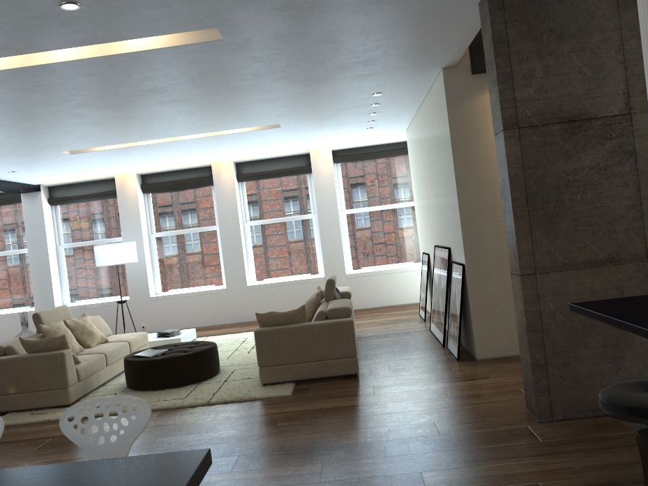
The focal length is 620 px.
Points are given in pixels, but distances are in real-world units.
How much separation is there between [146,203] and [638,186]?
9421 millimetres

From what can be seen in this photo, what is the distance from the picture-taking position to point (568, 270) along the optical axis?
168 inches

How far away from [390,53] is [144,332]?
5.40 metres

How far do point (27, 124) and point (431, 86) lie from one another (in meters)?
4.44

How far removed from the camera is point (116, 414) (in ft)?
19.2

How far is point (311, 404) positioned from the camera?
17.8 feet

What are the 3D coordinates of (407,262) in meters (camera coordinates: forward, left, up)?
(11.62, -1.57, -0.37)

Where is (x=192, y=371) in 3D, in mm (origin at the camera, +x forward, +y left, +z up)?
(6657, 1412, -1389)

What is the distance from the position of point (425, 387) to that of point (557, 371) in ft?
4.92

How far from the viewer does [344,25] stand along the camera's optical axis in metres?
4.61

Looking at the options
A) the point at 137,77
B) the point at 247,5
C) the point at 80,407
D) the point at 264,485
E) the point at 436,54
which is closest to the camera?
the point at 80,407

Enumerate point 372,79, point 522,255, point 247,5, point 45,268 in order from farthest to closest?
point 45,268
point 372,79
point 522,255
point 247,5

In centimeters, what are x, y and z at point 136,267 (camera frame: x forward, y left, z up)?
(1152, 351, -46)

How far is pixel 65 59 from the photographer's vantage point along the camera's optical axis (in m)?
4.64

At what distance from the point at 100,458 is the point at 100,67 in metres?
3.26

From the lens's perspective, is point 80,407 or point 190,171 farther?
point 190,171

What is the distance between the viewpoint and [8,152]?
7.93 meters

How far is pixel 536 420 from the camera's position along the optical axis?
4.31m

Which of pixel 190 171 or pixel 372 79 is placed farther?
pixel 190 171

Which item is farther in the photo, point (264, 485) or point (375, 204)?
point (375, 204)

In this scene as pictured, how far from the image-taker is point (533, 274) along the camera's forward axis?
14.0 ft

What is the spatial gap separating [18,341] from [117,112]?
2.77m

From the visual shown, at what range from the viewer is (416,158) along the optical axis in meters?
9.27
